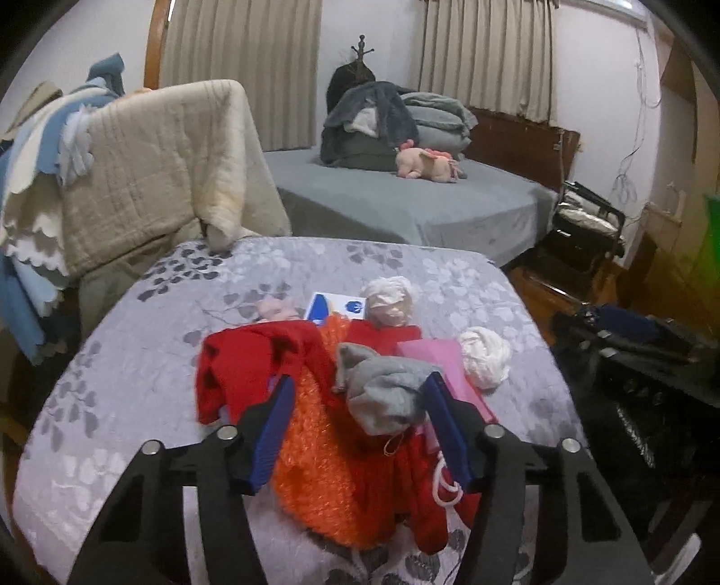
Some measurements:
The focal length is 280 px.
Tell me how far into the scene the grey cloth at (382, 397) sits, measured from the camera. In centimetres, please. 11.2 centimetres
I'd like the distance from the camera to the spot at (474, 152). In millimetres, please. 2129 millimetres
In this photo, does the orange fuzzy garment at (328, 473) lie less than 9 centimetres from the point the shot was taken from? no
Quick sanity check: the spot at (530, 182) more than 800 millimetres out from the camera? yes
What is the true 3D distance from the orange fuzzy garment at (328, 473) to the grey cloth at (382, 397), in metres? 0.051 metres
